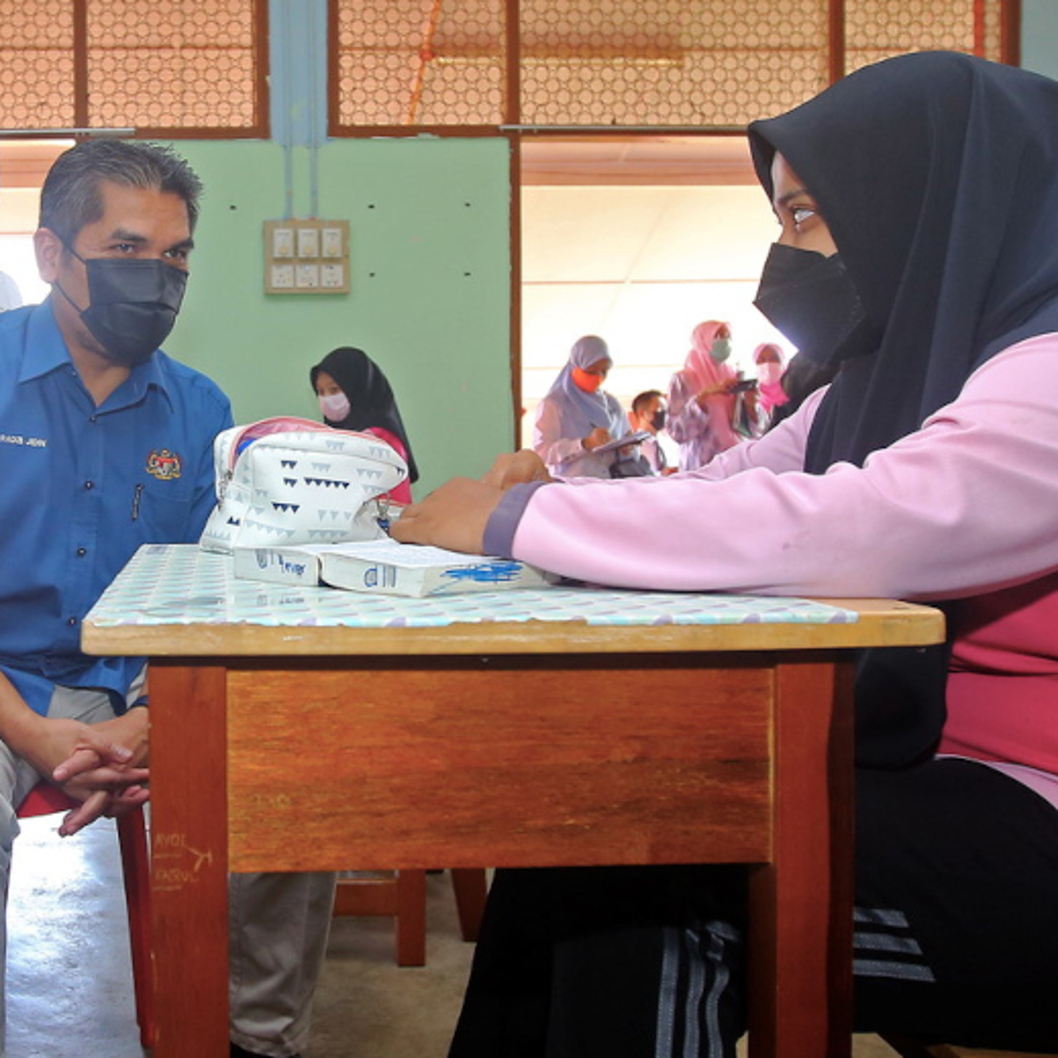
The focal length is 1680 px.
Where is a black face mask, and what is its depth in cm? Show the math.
Location: (816, 304)
Opposite edges: (767, 257), (867, 353)
Size in pixels = √((867 − 767)² + (353 − 257)²) = 139 px
True size ≈ 11.8 cm
Distance = focal length × true size / size in pixels = 1680 × 11.8 / 139 = 142.6 cm
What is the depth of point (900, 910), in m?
1.151
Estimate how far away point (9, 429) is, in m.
1.858
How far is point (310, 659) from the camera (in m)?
1.120
